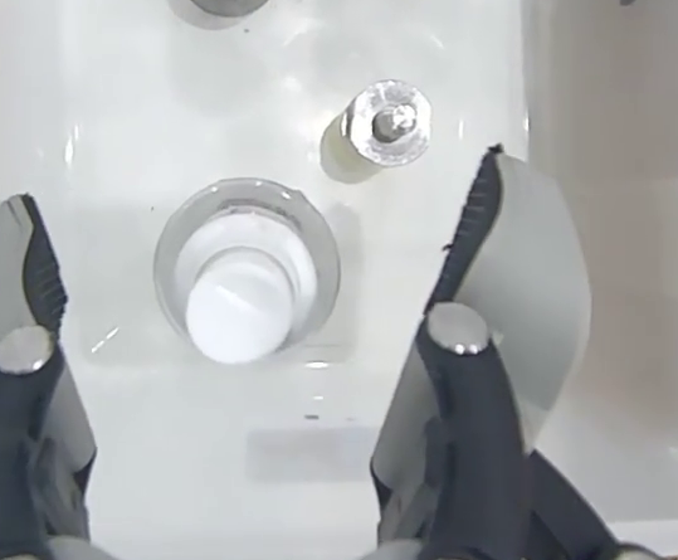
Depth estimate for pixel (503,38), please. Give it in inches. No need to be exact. Approx. 8 in
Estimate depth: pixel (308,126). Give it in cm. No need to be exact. Approx. 21 cm
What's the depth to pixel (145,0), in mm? Approx. 198 mm
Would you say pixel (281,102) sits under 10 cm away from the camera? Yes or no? No
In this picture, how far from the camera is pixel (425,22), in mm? Approx. 211 mm
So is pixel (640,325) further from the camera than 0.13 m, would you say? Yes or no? Yes
